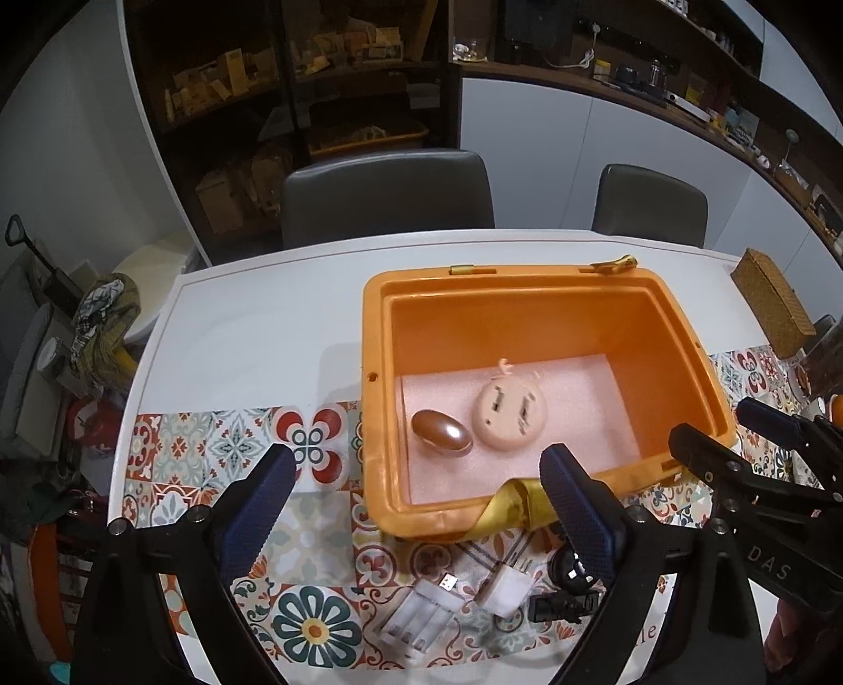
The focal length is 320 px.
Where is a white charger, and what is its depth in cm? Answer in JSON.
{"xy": [419, 619], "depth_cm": 22.2}
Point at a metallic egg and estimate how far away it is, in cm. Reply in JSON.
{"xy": [440, 432], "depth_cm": 27.6}
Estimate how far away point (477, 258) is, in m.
0.481
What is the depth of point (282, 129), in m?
1.021
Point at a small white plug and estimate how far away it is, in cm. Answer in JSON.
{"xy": [506, 588], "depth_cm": 22.3}
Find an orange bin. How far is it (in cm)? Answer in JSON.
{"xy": [376, 336], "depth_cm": 22.0}
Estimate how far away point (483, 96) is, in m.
0.591
